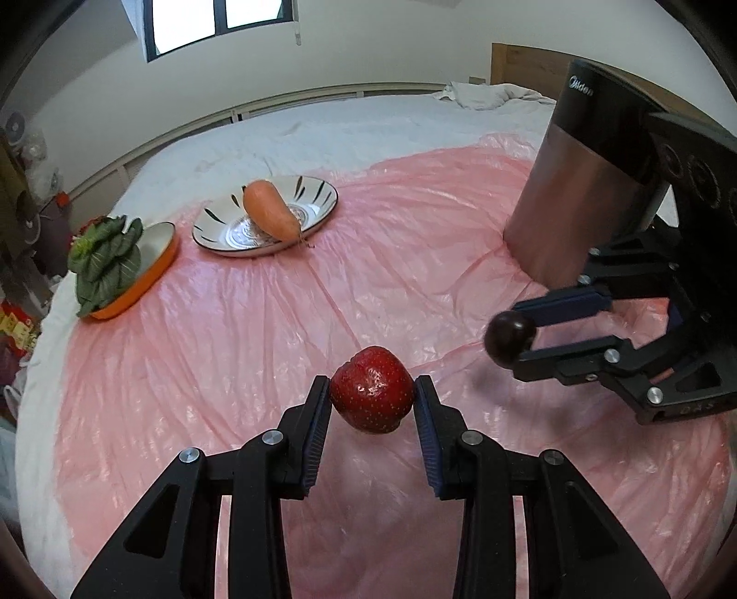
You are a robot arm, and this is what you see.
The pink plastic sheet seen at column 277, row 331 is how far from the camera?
Estimated at 0.197 m.
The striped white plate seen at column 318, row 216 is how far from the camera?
Estimated at 0.309 m.
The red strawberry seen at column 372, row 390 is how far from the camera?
Estimated at 0.099 m.
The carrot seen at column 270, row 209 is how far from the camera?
Estimated at 0.271 m.
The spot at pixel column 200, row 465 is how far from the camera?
Estimated at 0.060 m.
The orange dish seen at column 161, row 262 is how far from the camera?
Estimated at 0.254 m.
